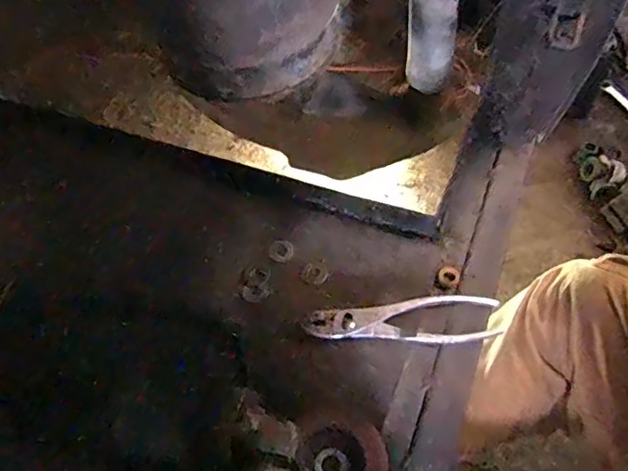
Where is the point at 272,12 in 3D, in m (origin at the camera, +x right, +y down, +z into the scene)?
(-0.043, -0.231, 0.592)

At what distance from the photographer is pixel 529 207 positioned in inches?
38.87

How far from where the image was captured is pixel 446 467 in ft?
1.563

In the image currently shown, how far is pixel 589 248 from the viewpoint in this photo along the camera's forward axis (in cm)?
95.9

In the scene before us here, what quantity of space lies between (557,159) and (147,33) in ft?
2.427

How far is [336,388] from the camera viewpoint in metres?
0.513

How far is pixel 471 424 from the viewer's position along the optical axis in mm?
654

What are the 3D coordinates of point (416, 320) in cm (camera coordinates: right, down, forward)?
(9.9, 8.2, 54.3)

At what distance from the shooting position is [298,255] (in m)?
0.590

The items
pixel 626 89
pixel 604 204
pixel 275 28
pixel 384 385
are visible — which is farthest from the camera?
pixel 626 89

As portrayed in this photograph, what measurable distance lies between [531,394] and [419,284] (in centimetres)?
21.0

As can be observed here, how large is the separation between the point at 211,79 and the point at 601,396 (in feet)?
1.775

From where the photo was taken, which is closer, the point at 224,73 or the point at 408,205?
the point at 224,73

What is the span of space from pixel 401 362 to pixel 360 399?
53 mm

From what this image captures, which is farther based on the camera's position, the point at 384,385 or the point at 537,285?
the point at 537,285

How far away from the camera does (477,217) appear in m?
0.604

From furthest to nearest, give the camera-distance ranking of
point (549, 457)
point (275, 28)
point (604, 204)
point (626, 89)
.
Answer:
point (626, 89) > point (604, 204) > point (549, 457) > point (275, 28)

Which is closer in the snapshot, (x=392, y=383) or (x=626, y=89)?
(x=392, y=383)

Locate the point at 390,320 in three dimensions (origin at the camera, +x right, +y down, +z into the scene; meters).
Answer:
(0.073, 0.081, 0.538)

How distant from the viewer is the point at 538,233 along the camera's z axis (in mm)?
967

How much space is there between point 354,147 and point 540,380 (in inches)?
14.63

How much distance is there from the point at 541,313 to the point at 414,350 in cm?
18.9

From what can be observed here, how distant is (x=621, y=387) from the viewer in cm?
56.6
